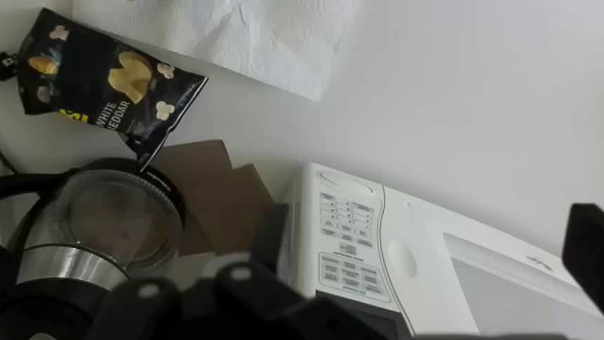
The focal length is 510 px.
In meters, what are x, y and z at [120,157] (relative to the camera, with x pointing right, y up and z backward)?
(-0.220, 0.016, -0.638)

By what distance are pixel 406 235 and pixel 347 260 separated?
107mm

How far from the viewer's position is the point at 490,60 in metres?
0.571

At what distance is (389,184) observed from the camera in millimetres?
650

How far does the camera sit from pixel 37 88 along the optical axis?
534 millimetres

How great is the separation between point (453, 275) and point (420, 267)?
41 mm

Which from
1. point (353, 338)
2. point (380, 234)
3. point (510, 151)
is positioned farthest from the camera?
point (510, 151)

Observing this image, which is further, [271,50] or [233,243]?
[233,243]

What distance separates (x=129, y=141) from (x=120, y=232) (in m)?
0.130

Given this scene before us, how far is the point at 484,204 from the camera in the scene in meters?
0.665

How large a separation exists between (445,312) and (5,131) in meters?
0.535

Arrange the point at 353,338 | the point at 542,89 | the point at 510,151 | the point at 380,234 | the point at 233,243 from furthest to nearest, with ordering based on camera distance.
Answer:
1. the point at 233,243
2. the point at 510,151
3. the point at 542,89
4. the point at 380,234
5. the point at 353,338

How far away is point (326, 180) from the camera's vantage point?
58.2cm

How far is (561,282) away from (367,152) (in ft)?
0.943

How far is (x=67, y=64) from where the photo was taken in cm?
53.8

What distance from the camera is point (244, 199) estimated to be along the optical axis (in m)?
0.659

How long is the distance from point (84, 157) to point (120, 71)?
0.146m

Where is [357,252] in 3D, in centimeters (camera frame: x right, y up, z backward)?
(5.4, -7.9, -49.1)

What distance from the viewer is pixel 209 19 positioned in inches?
21.21

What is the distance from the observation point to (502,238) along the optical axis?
0.658 m

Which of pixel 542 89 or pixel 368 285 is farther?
pixel 542 89

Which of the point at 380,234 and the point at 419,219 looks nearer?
the point at 380,234

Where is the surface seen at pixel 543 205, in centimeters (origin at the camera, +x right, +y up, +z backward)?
(32.0, -4.7, -66.4)
